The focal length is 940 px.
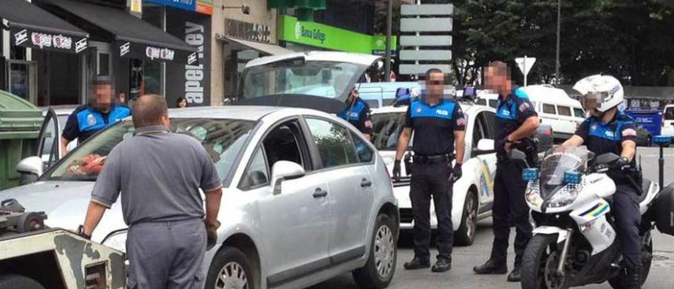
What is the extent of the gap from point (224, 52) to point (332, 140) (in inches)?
663

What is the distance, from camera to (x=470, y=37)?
44.2 m

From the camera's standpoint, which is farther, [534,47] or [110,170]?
[534,47]

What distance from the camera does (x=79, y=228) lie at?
15.8 ft

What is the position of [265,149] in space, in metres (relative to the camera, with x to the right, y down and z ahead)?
(-0.49, 0.03, 6.38)

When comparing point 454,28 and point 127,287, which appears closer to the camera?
point 127,287

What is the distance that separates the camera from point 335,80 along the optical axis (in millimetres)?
13465

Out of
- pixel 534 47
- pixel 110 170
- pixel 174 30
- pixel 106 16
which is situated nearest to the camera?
pixel 110 170

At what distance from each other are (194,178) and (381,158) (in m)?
3.58

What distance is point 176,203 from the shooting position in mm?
4526

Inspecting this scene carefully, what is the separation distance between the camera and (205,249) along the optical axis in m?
4.77

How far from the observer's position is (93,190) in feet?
15.1

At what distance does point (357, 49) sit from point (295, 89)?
19969 millimetres

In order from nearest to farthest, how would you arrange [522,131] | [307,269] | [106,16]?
1. [307,269]
2. [522,131]
3. [106,16]

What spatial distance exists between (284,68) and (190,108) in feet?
23.7

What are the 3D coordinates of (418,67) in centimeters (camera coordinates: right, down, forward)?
(172, -162, 1980)

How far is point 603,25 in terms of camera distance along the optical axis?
42537mm

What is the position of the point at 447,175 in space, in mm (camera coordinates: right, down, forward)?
(982, 276, 8345)

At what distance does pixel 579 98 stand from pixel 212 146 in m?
3.28

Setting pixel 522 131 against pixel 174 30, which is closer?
pixel 522 131

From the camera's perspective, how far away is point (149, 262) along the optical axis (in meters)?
4.47

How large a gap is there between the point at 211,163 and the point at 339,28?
27077mm

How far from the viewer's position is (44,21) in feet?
47.3
